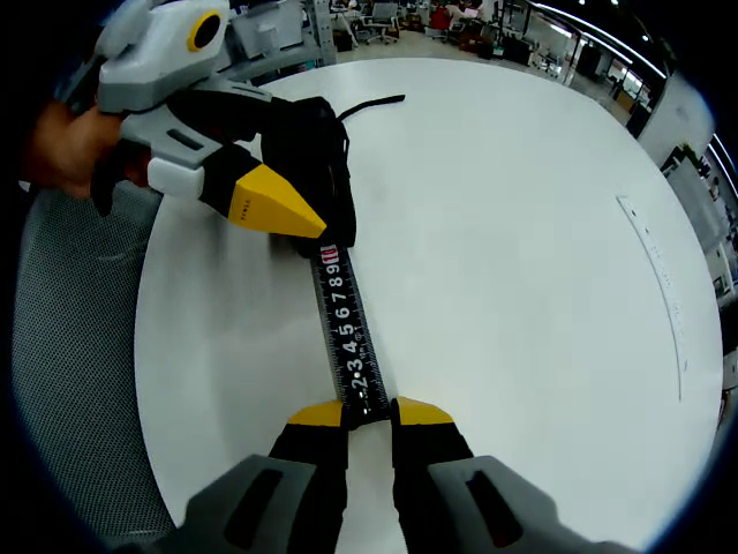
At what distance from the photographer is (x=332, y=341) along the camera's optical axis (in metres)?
0.121

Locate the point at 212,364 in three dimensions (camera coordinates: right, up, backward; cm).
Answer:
(-11.0, -5.4, -13.5)

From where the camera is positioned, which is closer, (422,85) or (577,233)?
(577,233)

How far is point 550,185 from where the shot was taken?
0.184 meters

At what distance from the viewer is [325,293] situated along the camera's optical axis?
0.132 meters

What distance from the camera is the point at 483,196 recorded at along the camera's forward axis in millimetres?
176

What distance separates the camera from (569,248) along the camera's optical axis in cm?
15.6

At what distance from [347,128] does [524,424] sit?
300mm

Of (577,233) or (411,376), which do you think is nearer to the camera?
(411,376)

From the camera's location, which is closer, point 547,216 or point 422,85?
point 547,216

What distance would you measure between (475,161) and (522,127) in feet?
0.459

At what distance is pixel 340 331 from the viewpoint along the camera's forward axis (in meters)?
0.123

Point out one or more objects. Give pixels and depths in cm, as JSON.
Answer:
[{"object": "case", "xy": [306, 150], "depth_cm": 10.5}, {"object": "blade", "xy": [346, 329], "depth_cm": 12.4}]

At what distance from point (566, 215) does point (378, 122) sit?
8.42 inches

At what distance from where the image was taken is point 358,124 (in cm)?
22.2

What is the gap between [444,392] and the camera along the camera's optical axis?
12.5 cm

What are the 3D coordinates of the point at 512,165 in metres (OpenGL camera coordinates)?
(0.139, 0.120, -0.192)

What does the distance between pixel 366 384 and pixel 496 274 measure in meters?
0.110
